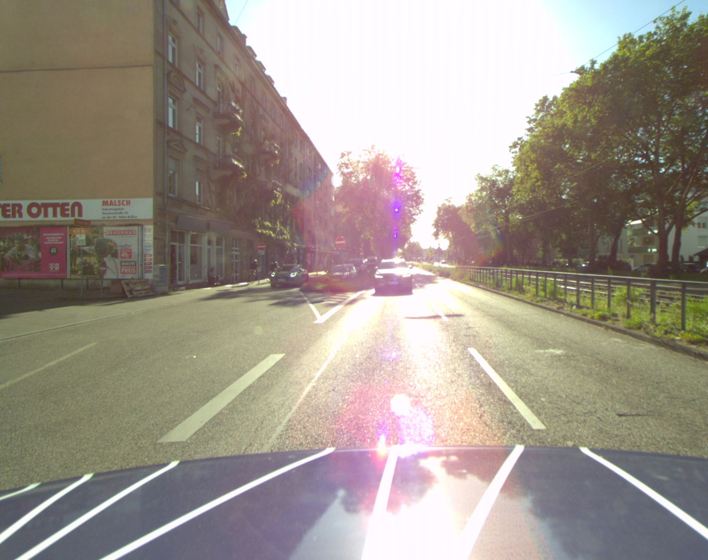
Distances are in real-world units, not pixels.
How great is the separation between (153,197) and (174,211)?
5.27 ft

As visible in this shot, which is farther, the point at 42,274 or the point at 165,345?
the point at 42,274

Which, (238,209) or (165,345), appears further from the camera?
(238,209)

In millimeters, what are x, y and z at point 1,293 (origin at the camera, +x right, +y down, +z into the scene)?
(-16342, 543, 19428)

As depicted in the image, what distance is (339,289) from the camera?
20089 millimetres

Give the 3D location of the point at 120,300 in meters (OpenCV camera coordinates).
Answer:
(-9.70, 0.83, 16.89)

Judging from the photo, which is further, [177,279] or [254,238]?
[254,238]

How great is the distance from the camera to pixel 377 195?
176 feet

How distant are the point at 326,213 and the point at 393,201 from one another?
12.0 metres

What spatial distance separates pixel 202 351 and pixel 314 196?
154ft

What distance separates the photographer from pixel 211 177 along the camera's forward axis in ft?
78.6

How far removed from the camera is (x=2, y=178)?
2034cm

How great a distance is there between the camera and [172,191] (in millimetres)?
20995

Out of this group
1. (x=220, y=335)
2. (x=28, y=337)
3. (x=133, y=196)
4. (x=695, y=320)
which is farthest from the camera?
(x=133, y=196)

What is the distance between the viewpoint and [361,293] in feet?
62.4

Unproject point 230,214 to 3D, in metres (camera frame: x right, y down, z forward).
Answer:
(-8.37, -4.61, 26.55)

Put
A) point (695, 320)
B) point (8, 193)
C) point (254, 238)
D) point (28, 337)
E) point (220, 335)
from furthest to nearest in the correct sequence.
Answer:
point (254, 238), point (8, 193), point (28, 337), point (220, 335), point (695, 320)

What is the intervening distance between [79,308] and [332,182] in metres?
56.1

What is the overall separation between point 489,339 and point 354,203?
46.3 metres

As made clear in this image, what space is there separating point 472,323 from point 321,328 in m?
3.83

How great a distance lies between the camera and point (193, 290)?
2203cm

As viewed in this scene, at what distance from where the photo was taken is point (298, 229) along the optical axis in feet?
148

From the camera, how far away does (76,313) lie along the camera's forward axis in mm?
13712
